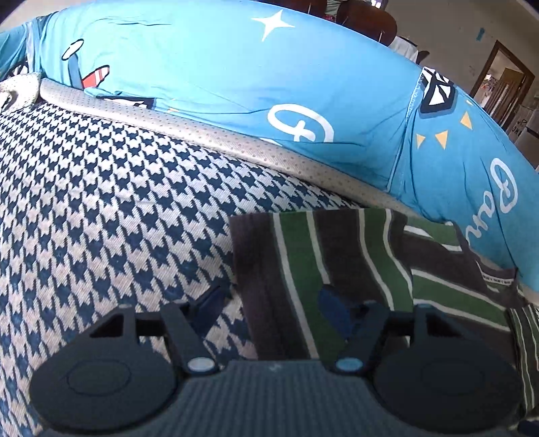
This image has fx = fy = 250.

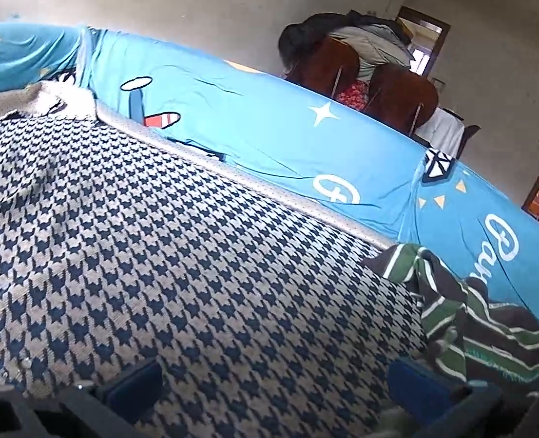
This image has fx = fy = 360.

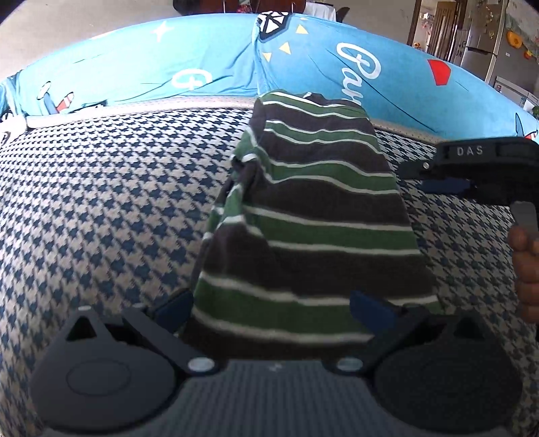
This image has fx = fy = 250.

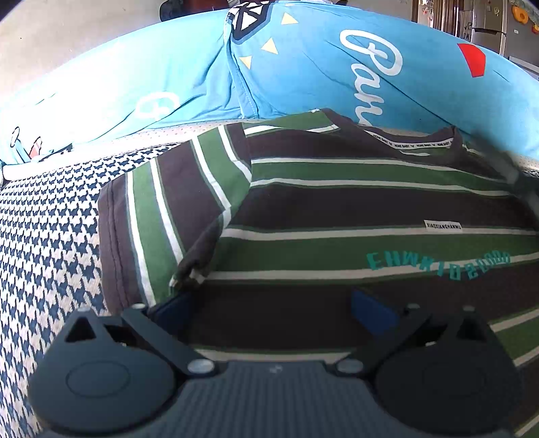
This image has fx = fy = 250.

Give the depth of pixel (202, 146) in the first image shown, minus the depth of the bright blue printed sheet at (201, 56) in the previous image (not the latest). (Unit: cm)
-9.1 cm
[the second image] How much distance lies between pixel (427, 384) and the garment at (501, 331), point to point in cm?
approx. 45.9 cm
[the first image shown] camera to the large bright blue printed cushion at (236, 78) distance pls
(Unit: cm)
approx. 25.6 cm
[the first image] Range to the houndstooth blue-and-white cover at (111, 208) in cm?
approx. 18.3 cm
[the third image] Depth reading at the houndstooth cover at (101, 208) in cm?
approx. 22.1 cm
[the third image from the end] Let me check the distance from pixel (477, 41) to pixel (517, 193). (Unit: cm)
approx. 193.5 cm
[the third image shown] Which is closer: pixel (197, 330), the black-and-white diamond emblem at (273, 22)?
pixel (197, 330)
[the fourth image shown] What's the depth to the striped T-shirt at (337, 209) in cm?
approx. 19.3 cm
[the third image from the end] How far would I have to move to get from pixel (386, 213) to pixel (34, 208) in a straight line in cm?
approx. 51.3 cm
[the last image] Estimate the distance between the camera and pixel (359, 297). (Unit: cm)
approx. 12.7 cm
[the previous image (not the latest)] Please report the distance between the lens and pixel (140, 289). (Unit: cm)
approx. 17.2 cm
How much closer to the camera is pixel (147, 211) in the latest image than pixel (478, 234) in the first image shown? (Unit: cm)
7.3 cm
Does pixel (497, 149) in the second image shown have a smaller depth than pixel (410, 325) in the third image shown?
no
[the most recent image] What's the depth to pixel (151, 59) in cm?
approx. 28.1 cm
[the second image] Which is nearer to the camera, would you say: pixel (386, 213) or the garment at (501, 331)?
the garment at (501, 331)
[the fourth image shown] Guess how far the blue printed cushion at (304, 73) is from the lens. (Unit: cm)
approx. 28.1 cm
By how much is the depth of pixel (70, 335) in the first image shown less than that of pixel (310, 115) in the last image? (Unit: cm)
15.6 cm
